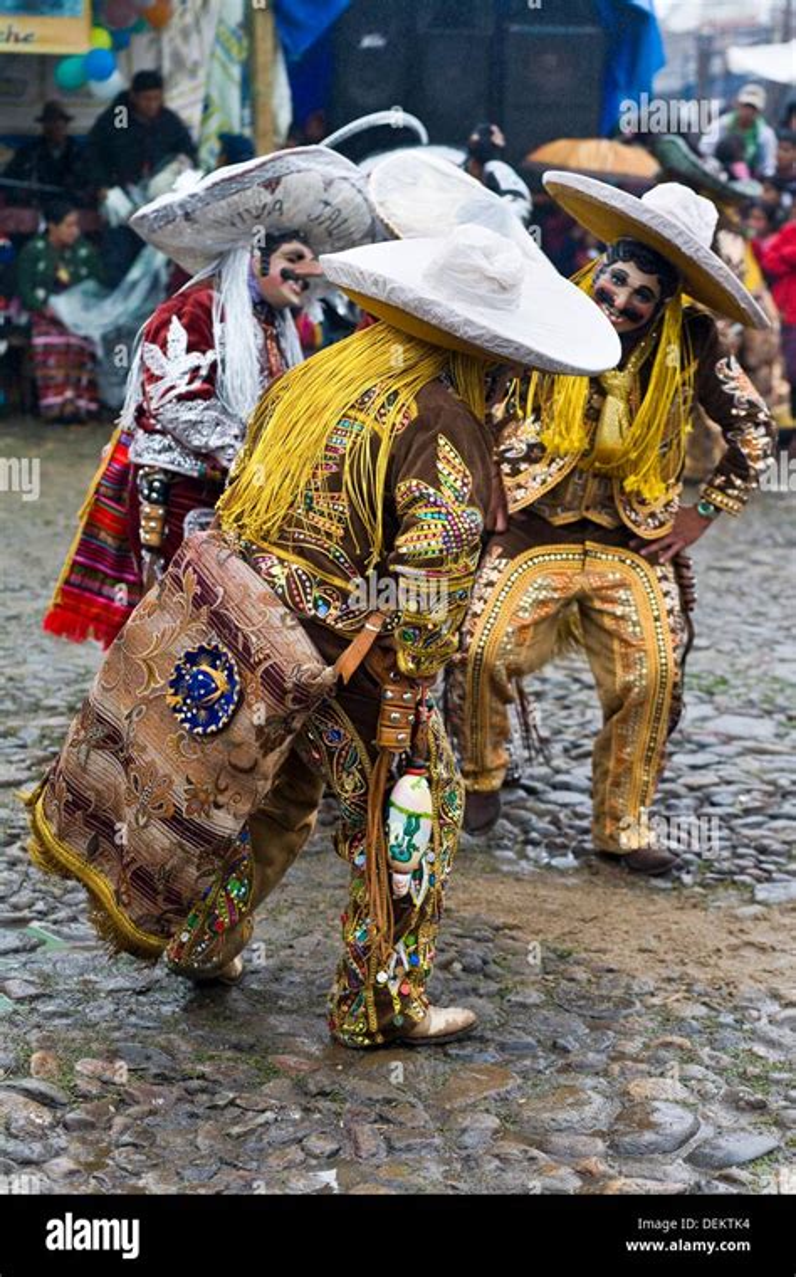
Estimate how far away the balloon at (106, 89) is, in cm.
1316.4
